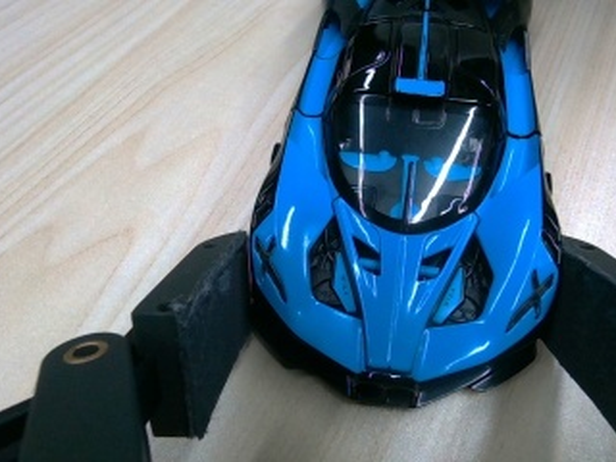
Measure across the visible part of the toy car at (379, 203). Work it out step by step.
True size: about 6.0 cm
Opposite edges: (256, 203), (551, 203)
Apparent size = 551 - 256 = 295 px
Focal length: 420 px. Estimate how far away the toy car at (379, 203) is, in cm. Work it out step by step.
Depth = focal length * true size / apparent size = 420 * 6.0 / 295 = 8.5 cm
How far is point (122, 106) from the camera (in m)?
0.14
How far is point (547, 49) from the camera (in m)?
0.15
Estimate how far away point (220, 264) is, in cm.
7.5
